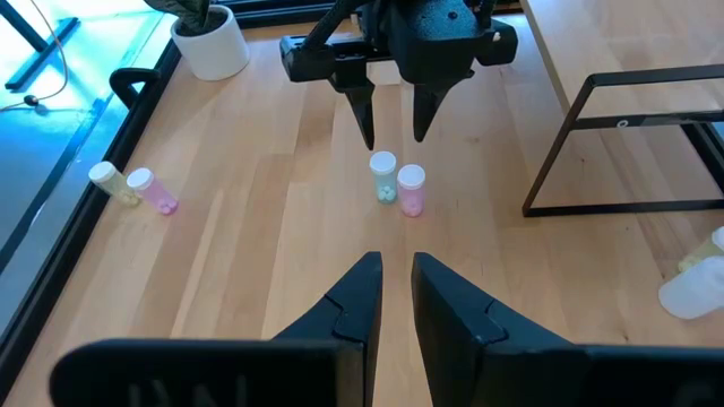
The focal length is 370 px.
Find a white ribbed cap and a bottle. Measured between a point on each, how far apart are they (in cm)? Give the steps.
White ribbed cap: at (139, 180), depth ≈ 40.0 cm
Bottle: at (106, 176), depth ≈ 41.5 cm
Gap across the image ≈ 4.7 cm
Depth gap = 41.5 - 40.0 = 1.5 cm
Total distance = √(gap across the image² + depth gap²) = √(4.7² + 1.5²) = 4.9 cm
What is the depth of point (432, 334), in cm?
8.4
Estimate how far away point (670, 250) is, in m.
0.350
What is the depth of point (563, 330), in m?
0.321
